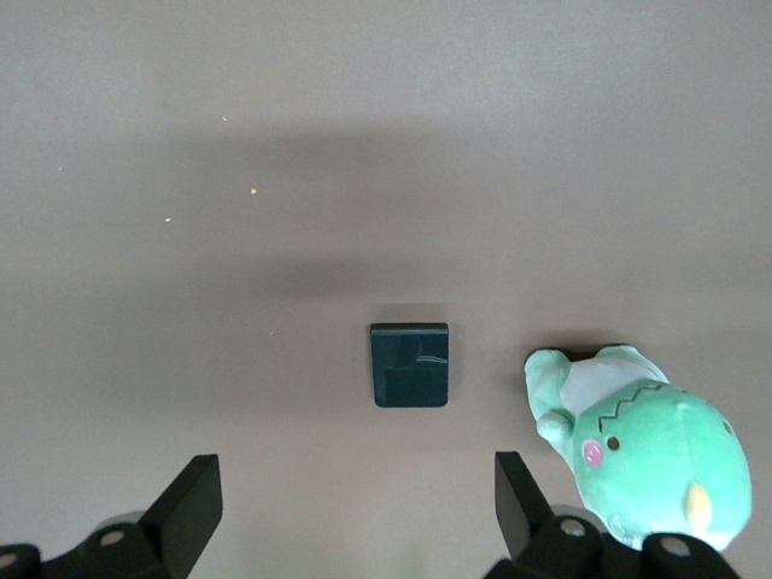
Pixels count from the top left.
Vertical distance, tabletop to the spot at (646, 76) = 0.0 cm
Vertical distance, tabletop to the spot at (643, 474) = 16.6 cm
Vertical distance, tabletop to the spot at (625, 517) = 16.9 cm
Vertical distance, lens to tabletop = 39.1 cm
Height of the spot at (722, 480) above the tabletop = 17.5 cm
